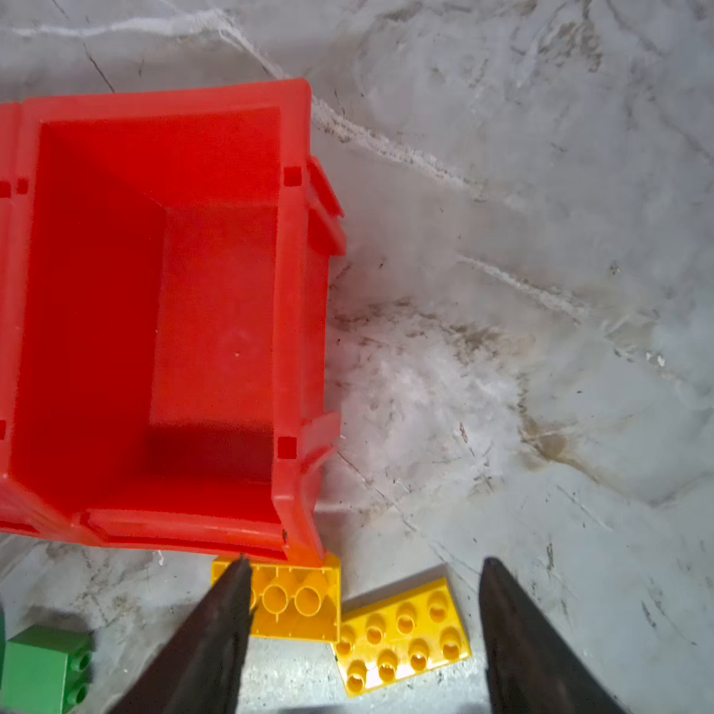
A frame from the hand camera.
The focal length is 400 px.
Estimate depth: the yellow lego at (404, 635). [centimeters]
19.1 centimeters
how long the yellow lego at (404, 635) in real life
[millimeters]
63 millimeters
